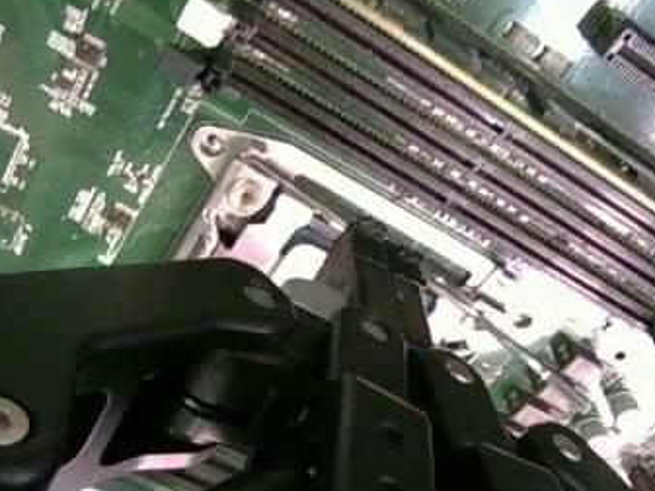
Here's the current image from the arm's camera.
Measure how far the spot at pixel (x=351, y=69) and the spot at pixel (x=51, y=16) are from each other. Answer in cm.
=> roughly 6.5 cm
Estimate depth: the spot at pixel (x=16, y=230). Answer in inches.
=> roughly 7.7 in
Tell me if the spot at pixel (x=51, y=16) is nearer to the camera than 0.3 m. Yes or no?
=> yes
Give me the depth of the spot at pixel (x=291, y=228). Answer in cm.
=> roughly 18.6 cm
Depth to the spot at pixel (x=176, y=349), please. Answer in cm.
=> roughly 9.8 cm
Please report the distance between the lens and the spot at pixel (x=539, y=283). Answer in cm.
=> roughly 20.2 cm
